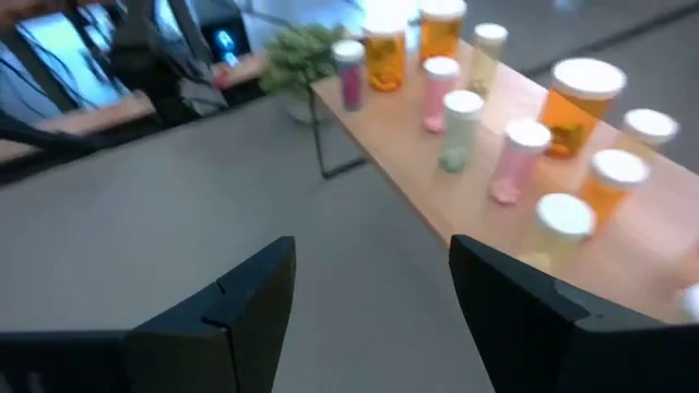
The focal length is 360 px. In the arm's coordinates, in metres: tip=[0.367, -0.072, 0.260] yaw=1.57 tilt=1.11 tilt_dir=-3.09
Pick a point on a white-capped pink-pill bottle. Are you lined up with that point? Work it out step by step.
White-capped pink-pill bottle: pixel (528, 134)
Going straight down, the gripper lands: below the picture
Gap right in the picture ≈ 0.097 m
Gap up in the picture ≈ 0.116 m
Picture right, in the arm's axes = (cos(yaw), sin(yaw)) = (cos(1.57), sin(1.57)) = (0.001, 1.000)
Picture up, in the arm's axes = (-sin(yaw), cos(yaw)) = (-1.000, 0.001)
Move = gap right × picture right + gap up × picture up = 0.097 × (0.001, 1.000) + 0.116 × (-1.000, 0.001) = (-0.116, 0.097) m
Goal = tip + move = (0.367, -0.072) + (-0.116, 0.097) = (0.251, 0.025) m
Length of the move = √((-0.116)² + 0.097²) = 0.151 m
Lined up (within 0.02 m)? 0.151 ≥ 0.02, so no
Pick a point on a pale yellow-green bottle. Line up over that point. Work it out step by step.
Pale yellow-green bottle: pixel (492, 33)
Going straight down, the gripper lands: below the picture
Gap right in the picture ≈ 0.112 m
Gap up in the picture ≈ 0.255 m
Picture right, in the arm's axes = (cos(yaw), sin(yaw)) = (cos(1.57), sin(1.57)) = (0.001, 1.000)
Picture up, in the arm's axes = (-sin(yaw), cos(yaw)) = (-1.000, 0.001)
Move = gap right × picture right + gap up × picture up = 0.112 × (0.001, 1.000) + 0.255 × (-1.000, 0.001) = (-0.255, 0.112) m
Goal = tip + move = (0.367, -0.072) + (-0.255, 0.112) = (0.112, 0.040) m
Length of the move = √((-0.255)² + 0.112²) = 0.279 m
Lined up already (within 0.02 m)? 0.279 ≥ 0.02, so no
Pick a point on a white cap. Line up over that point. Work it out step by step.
White cap: pixel (588, 80)
Going straight down, the gripper lands: below the picture
Gap right in the picture ≈ 0.151 m
Gap up in the picture ≈ 0.162 m
Picture right, in the arm's axes = (cos(yaw), sin(yaw)) = (cos(1.57), sin(1.57)) = (0.001, 1.000)
Picture up, in the arm's axes = (-sin(yaw), cos(yaw)) = (-1.000, 0.001)
Move = gap right × picture right + gap up × picture up = 0.151 × (0.001, 1.000) + 0.162 × (-1.000, 0.001) = (-0.162, 0.151) m
Goal = tip + move = (0.367, -0.072) + (-0.162, 0.151) = (0.205, 0.079) m
Length of the move = √((-0.162)² + 0.151²) = 0.221 m
Lined up already (within 0.02 m)? 0.221 ≥ 0.02, so no
